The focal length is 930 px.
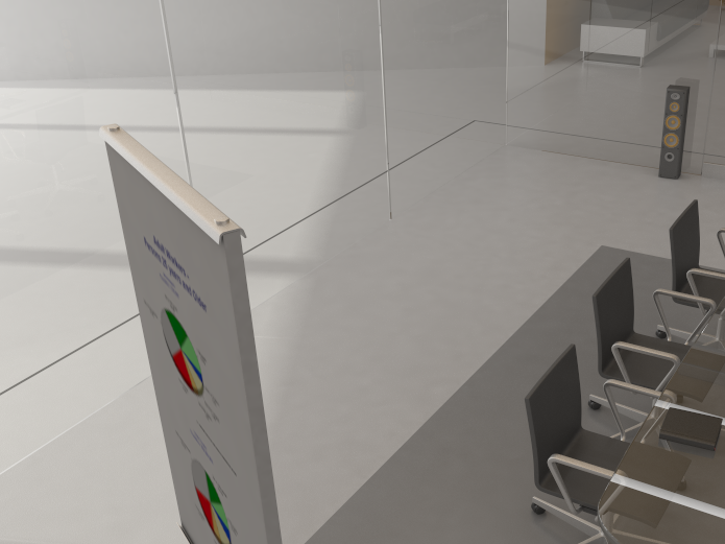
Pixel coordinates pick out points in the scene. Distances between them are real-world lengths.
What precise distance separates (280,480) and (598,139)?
15.1ft

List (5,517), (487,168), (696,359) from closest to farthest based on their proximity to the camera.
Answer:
(696,359) < (5,517) < (487,168)

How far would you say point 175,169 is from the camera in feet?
16.0

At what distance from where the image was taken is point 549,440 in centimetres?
336

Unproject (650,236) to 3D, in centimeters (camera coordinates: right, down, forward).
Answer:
(196, -24, 622)

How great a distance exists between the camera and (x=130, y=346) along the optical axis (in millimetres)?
4852

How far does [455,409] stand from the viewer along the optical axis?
14.9ft

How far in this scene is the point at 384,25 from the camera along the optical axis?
6.17 metres

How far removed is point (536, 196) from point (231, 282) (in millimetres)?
5773

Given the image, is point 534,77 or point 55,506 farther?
point 534,77

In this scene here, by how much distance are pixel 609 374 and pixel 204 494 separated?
2.40 metres

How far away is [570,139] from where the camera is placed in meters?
7.71

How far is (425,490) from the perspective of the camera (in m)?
4.01

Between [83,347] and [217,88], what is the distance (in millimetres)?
1520

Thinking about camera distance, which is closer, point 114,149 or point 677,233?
point 114,149

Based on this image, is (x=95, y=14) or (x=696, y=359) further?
(x=95, y=14)

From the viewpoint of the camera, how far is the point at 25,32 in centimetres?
399

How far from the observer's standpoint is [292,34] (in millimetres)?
5414

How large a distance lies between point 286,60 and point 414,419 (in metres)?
2.25

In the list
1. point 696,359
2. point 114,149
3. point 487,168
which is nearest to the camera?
point 114,149

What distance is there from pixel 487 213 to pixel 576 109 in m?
1.49

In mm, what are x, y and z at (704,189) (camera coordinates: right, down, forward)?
(2597, -627, 6916)

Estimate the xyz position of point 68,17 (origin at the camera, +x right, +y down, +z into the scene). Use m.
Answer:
(-1.28, -1.11, 4.15)
